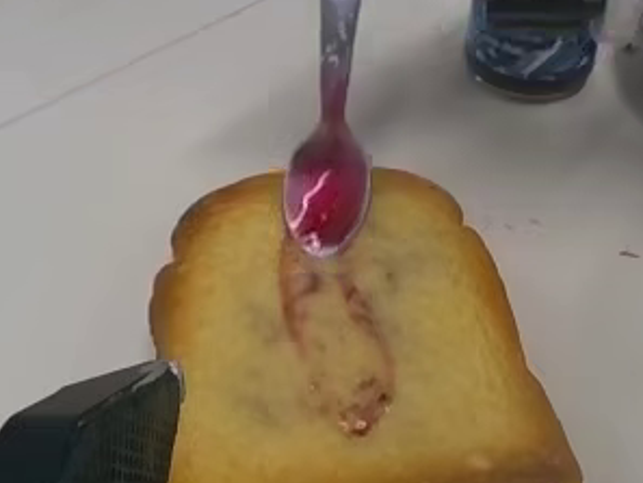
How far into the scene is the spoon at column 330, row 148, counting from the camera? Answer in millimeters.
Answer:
The depth is 268 millimeters.
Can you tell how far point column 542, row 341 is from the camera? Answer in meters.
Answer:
It's 0.261 meters away.
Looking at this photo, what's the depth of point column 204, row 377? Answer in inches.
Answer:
The camera is 9.1 inches from point column 204, row 377.
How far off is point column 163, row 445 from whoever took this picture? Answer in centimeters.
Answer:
Roughly 9.8 centimeters from the viewpoint.
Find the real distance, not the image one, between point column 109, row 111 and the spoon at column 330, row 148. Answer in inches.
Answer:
It comes to 4.9 inches.
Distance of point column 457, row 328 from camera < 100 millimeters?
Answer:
No
